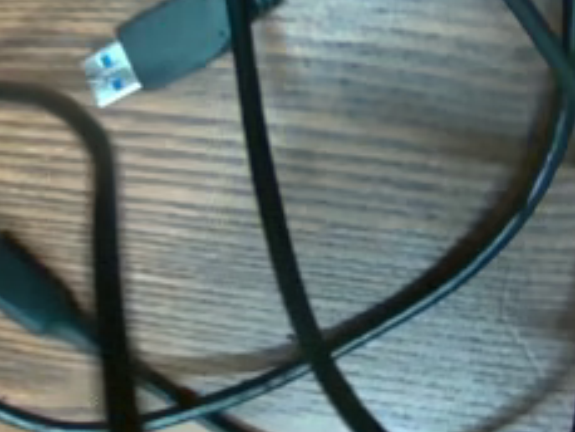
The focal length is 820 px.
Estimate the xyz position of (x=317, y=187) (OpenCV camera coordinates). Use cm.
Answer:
(0.6, -0.7, 18.6)

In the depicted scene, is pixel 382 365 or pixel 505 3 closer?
pixel 505 3

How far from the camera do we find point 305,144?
0.600 ft

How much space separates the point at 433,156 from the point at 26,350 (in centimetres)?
12.1

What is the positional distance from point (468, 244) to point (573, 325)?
28mm

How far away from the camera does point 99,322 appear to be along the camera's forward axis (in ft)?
0.689

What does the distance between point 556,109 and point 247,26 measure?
0.213 ft

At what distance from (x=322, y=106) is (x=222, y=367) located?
72 mm

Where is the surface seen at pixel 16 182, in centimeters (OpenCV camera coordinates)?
(-7.0, -0.9, 20.3)

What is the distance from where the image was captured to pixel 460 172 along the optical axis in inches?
7.00

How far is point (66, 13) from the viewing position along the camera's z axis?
18.6 cm

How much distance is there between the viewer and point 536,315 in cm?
18.4

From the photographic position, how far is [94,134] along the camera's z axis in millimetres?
194

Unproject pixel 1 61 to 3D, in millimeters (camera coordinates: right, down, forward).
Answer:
(-70, -38, 193)

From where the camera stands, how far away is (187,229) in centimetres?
19.6

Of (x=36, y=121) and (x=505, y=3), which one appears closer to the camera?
(x=505, y=3)

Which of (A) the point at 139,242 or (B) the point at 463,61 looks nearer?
(B) the point at 463,61

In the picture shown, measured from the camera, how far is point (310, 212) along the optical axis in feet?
0.617

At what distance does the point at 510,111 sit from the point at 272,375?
0.083 meters

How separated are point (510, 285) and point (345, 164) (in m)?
0.044

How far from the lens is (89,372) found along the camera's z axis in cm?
21.6
